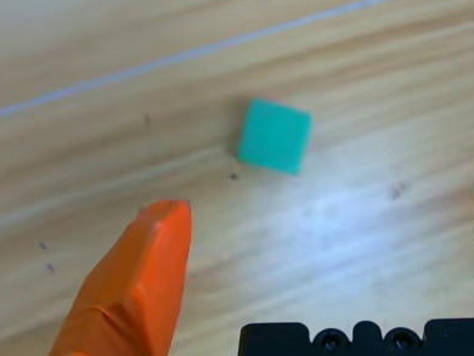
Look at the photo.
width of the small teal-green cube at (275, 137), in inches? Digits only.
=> 1.6
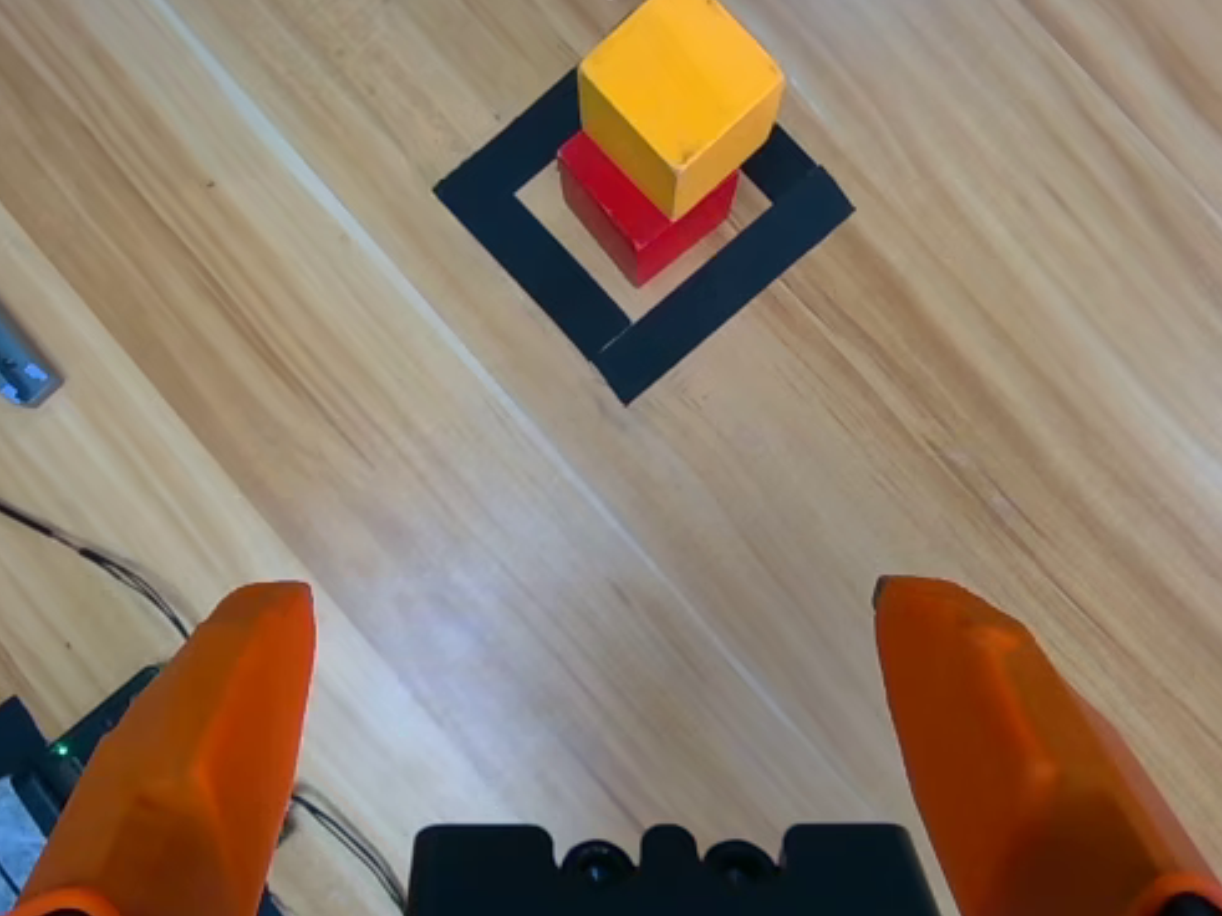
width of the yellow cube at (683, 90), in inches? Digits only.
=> 1.9
